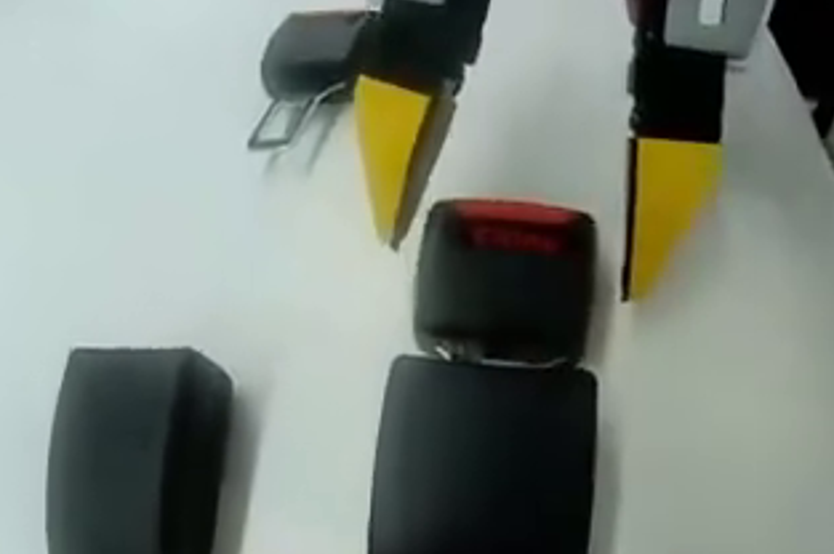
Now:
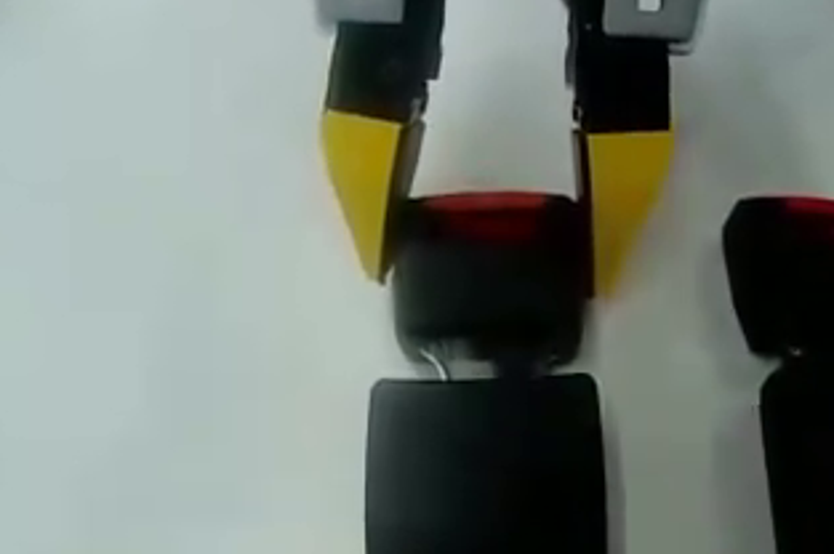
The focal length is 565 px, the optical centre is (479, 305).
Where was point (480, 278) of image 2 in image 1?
moved
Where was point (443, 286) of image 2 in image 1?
moved
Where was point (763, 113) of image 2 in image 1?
[570, 105]
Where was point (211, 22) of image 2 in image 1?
[134, 24]
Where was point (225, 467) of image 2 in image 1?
[26, 378]
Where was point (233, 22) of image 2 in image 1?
[148, 24]
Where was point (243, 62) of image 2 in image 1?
[140, 62]
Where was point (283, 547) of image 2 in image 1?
[43, 440]
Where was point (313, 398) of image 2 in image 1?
[87, 333]
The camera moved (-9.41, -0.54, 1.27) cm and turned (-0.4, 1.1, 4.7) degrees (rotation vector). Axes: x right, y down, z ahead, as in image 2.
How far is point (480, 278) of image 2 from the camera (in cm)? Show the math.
Same point in image 1: it moved, so can't triangulate
Estimated depth ≈ 14.1 cm
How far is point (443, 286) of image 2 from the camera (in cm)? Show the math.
Same point in image 1: it moved, so can't triangulate
Estimated depth ≈ 14.2 cm
